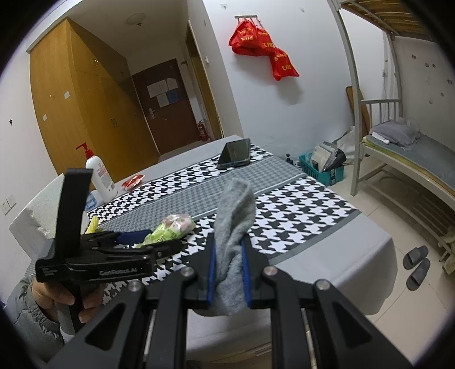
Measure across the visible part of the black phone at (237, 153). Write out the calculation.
Actual size ≈ 8.0 cm
Edge pixels: (219, 156), (250, 151)
Apparent size = sqrt((250 - 219)^2 + (156 - 151)^2) = 31 px
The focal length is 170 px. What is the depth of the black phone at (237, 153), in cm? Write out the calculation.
Distance = focal length * actual size / apparent size = 170 * 8.0 / 31 = 43.9 cm
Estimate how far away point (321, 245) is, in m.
0.168
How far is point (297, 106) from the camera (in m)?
1.353
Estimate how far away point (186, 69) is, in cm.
299.1
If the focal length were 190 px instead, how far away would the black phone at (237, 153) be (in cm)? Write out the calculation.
Distance = focal length * actual size / apparent size = 190 * 8.0 / 31 = 49.0 cm
